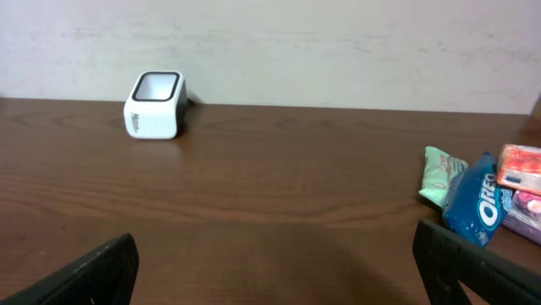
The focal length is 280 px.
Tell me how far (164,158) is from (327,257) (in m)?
0.289

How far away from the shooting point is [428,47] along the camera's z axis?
52.5cm

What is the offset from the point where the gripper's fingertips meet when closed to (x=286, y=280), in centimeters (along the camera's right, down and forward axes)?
(1.8, 8.9, 16.8)

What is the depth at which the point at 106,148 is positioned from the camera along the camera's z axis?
1.485 feet

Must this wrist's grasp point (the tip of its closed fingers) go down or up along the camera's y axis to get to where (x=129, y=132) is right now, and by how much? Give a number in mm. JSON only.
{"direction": "up", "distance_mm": 67}

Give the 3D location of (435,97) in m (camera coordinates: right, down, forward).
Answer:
(0.357, -0.114, 0.579)

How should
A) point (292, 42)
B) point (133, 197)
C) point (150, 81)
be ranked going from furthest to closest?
point (292, 42), point (150, 81), point (133, 197)

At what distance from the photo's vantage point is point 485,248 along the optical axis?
29.5 cm

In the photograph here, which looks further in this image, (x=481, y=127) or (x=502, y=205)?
(x=481, y=127)

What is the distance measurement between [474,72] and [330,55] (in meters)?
0.294

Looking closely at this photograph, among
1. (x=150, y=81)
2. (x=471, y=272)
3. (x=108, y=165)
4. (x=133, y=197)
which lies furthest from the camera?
(x=150, y=81)

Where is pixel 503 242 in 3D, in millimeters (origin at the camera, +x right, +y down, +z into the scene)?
(263, 102, 304)

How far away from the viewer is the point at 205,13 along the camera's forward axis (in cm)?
51.2

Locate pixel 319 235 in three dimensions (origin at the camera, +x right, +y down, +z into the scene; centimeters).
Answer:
(5.8, 9.4, 31.0)

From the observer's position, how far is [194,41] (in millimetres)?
541

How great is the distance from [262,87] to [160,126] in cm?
23.1

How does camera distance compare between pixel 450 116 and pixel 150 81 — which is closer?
pixel 150 81

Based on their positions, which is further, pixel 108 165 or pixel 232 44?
pixel 232 44

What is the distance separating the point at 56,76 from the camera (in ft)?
1.960

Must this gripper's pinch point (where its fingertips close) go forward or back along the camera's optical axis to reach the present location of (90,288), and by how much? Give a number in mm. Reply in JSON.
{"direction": "back", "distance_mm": 24}

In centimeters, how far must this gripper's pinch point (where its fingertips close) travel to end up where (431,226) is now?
5.4

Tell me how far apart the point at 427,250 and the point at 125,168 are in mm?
416

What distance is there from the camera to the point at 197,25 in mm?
524

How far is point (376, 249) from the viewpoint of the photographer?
29.4cm

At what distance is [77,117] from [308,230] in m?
0.513

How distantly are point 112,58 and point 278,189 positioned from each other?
1.509ft

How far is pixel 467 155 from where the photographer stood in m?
0.455
